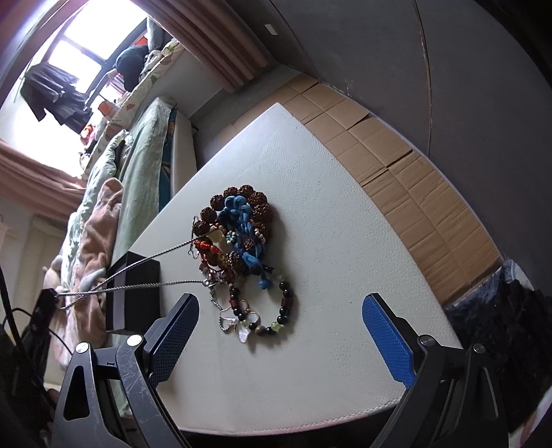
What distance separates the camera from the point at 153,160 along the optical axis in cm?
70.9

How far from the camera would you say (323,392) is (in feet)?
0.42

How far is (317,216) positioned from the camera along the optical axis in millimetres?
179

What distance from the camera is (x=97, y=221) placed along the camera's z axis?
465mm

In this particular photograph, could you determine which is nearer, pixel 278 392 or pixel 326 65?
pixel 278 392

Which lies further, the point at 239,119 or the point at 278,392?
the point at 239,119

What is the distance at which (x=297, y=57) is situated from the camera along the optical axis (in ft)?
2.88

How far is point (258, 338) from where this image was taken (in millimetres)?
173

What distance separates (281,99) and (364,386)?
1277mm

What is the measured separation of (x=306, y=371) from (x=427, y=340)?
10.8 cm

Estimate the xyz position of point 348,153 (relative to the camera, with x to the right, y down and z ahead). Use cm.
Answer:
(25.1, -30.3, 69.7)

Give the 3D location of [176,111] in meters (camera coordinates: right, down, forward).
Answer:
(-0.743, -0.913, 1.208)

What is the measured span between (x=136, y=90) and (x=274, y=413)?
74.15 inches

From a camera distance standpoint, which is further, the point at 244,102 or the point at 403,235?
the point at 244,102

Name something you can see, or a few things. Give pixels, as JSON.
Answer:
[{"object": "silver chain", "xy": [145, 260]}]

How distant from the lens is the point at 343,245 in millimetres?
159

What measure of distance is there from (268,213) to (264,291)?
0.07 metres

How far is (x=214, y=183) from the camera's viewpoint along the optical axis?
0.28m
